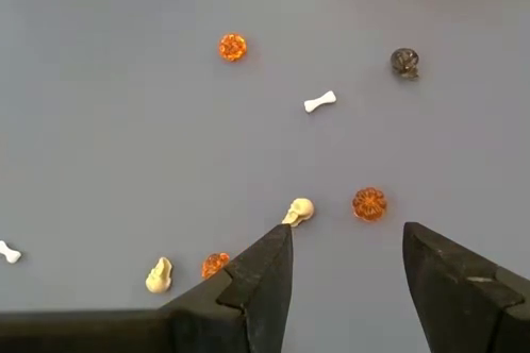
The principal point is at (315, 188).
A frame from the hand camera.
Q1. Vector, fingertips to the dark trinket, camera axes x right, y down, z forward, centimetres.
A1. (5.8, -10.9, 14.8)

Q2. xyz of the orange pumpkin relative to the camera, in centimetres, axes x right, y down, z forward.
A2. (3.8, 1.4, 23.6)

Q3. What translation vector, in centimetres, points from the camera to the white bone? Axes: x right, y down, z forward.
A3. (0.5, -6.4, 26.8)

